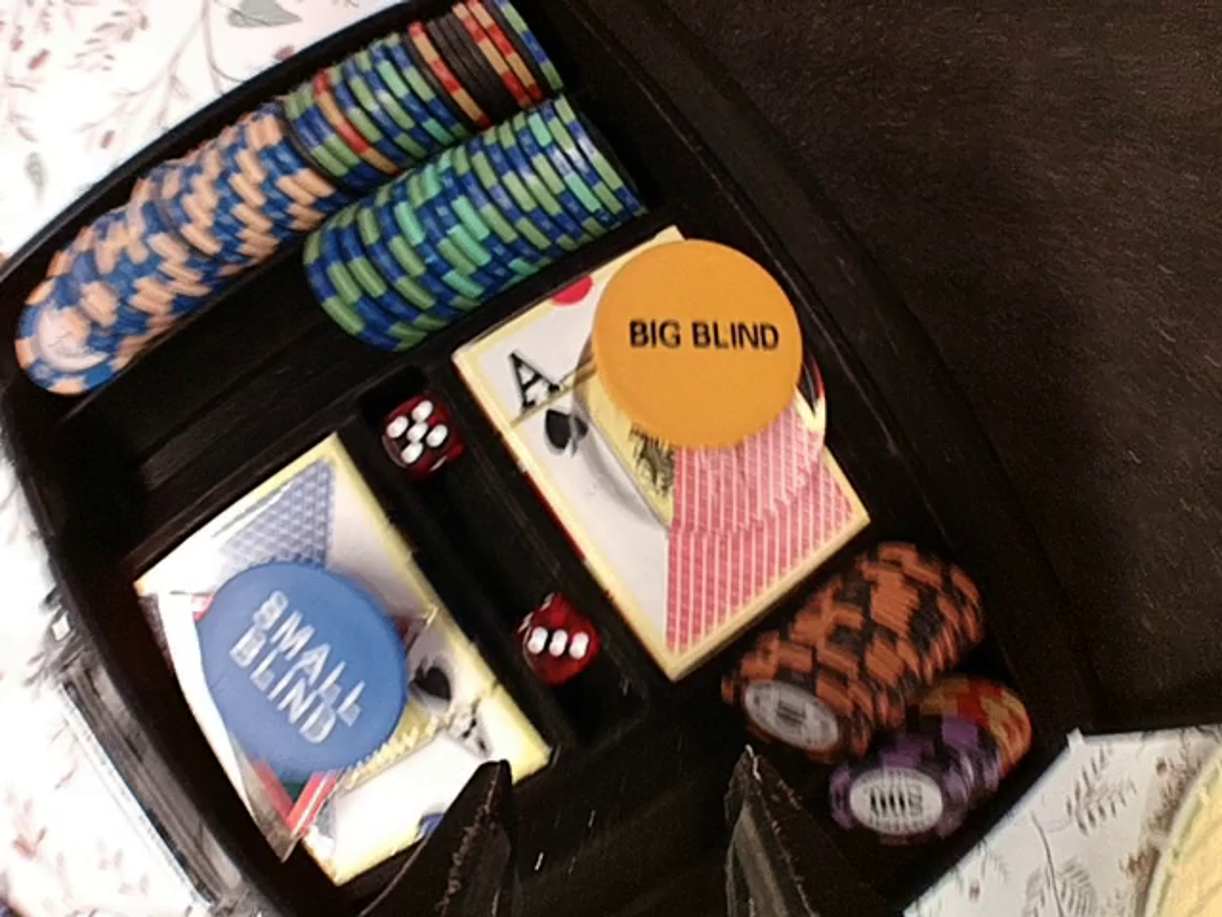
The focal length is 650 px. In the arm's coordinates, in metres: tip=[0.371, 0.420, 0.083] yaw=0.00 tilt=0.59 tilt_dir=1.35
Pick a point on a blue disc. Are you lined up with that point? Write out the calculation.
Blue disc: at (302, 654)
Going straight down, the gripper lands at: (589, 708)
Error right in the image: about -0.062 m
Error up in the image: about 0.015 m
Image right, in the arm's axes = (cos(yaw), sin(yaw)) = (cos(0.00), sin(0.00)) = (1.000, 0.000)
Image up, in the arm's axes = (-sin(yaw), cos(yaw)) = (0.000, 1.000)
Move = error right * image right + error up * image up = -0.062 * (1.000, 0.000) + 0.015 * (0.000, 1.000) = (-0.062, 0.015) m
Target = tip + move = (0.371, 0.420) + (-0.062, 0.015) = (0.309, 0.435) m
Distance to move = sqrt((-0.062)^2 + 0.015^2) = 0.064 m
Lined up (within 0.02 m)? 0.064 >= 0.02, so no
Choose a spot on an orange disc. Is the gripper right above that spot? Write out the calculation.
Orange disc: at (697, 335)
Going straight down, the gripper lands at: (589, 708)
Error right in the image: about 0.024 m
Error up in the image: about 0.083 m
Image right, in the arm's axes = (cos(yaw), sin(yaw)) = (cos(0.00), sin(0.00)) = (1.000, 0.000)
Image up, in the arm's axes = (-sin(yaw), cos(yaw)) = (0.000, 1.000)
Move = error right * image right + error up * image up = 0.024 * (1.000, 0.000) + 0.083 * (0.000, 1.000) = (0.024, 0.083) m
Target = tip + move = (0.371, 0.420) + (0.024, 0.083) = (0.395, 0.503) m
Distance to move = sqrt(0.024^2 + 0.083^2) = 0.086 m
Lined up (within 0.02 m)? 0.086 >= 0.02, so no
